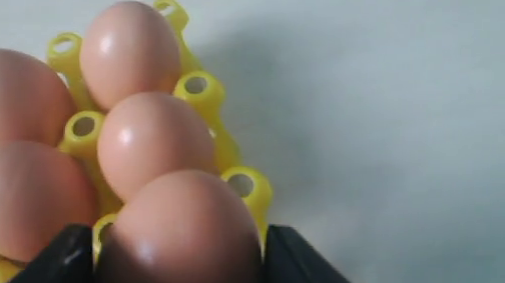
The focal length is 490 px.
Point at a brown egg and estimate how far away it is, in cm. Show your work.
Pixel: (177, 274)
Endpoints: (95, 277), (258, 282)
Size in pixels = √((258 − 95)² + (282 − 277)²) = 163 px
True size ≈ 3.7 cm
Depth = focal length × true size ÷ size in pixels = 490 × 3.7 ÷ 163 = 11.1 cm
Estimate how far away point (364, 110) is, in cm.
23.0
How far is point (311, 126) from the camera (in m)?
0.231
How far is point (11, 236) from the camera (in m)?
0.162
